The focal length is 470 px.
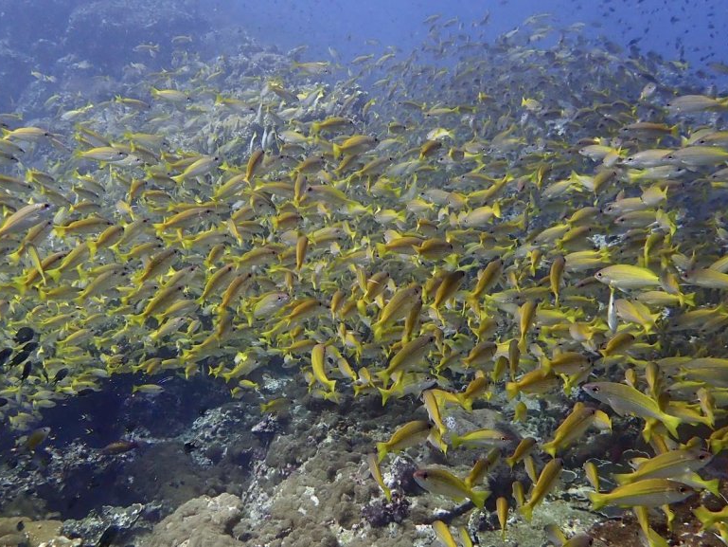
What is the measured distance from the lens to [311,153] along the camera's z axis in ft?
30.0

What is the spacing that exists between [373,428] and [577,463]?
2357 mm

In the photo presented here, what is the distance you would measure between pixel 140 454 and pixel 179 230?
4549mm

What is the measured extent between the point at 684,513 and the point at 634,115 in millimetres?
8713

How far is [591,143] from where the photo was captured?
832cm

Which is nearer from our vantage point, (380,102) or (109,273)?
(109,273)

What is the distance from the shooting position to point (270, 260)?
5.12 metres

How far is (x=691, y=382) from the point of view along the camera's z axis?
14.2ft

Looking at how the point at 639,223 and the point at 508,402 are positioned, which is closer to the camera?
the point at 639,223

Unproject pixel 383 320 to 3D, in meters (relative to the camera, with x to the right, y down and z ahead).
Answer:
(0.16, 0.40, 3.95)

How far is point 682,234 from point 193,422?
8627mm

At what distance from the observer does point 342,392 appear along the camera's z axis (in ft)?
22.5

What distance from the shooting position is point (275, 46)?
31018mm

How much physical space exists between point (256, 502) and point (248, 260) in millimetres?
3372

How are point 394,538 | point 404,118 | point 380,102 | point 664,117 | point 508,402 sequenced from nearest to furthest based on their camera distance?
1. point 394,538
2. point 508,402
3. point 664,117
4. point 404,118
5. point 380,102

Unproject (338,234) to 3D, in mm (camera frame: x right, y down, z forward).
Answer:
(-306, -446, 5354)

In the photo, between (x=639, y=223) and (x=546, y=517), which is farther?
(x=639, y=223)

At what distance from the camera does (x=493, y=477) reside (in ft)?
16.5

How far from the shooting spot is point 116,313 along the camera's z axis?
5961 mm

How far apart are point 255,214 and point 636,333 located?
4531mm

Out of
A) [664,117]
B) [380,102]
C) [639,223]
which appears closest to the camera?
[639,223]

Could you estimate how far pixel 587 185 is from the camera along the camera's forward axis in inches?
239

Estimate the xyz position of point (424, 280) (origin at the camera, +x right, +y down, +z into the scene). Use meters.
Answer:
(0.76, 0.08, 6.08)
